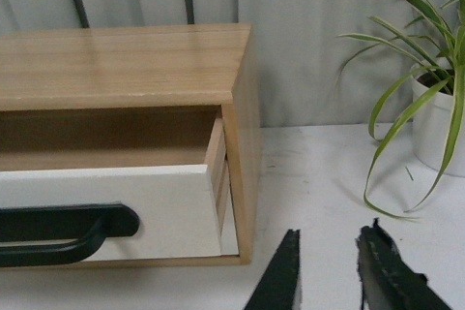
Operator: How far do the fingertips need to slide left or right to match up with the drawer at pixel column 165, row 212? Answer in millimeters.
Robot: left: 87 mm
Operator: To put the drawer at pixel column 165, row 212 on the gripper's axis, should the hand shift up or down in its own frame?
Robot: down
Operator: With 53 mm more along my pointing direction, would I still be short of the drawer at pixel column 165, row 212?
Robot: yes
